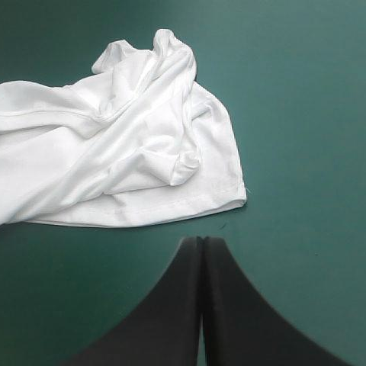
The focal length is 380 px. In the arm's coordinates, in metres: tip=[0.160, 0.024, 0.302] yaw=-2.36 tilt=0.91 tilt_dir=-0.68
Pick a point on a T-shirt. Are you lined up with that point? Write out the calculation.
T-shirt: at (107, 161)
Spot straight below the gripper: (232, 342)
Error right in the picture ~ -0.125 m
Error up in the picture ~ 0.171 m
Picture right, in the arm's axes = (cos(yaw), sin(yaw)) = (cos(-2.36), sin(-2.36)) = (-0.710, -0.704)
Picture up, in the arm's axes = (-sin(yaw), cos(yaw)) = (0.704, -0.710)
Move = error right * picture right + error up * picture up = -0.125 * (-0.710, -0.704) + 0.171 * (0.704, -0.710) = (0.209, -0.033) m
Target = tip + move = (0.160, 0.024) + (0.209, -0.033) = (0.369, -0.009) m
Length of the move = sqrt(0.209**2 + (-0.033)**2) = 0.212 m
Lined up (within 0.02 m)? 0.212 >= 0.02, so no
